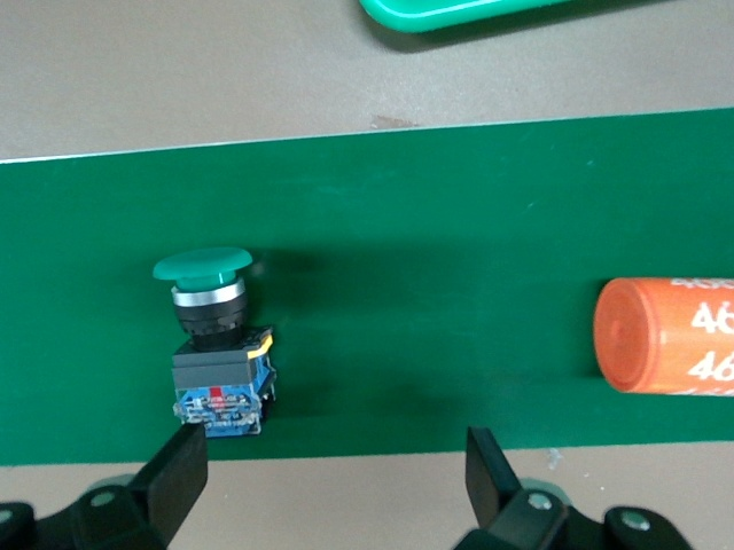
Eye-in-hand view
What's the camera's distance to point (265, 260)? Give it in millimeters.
Roughly 193 millimeters.
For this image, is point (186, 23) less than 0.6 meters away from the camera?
yes
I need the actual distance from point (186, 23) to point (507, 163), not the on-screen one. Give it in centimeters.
I get 19.3 centimeters.
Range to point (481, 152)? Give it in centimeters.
It's about 18.1 centimeters away.
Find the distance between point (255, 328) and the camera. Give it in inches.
Estimated at 7.7 inches.
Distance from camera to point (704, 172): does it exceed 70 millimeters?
yes
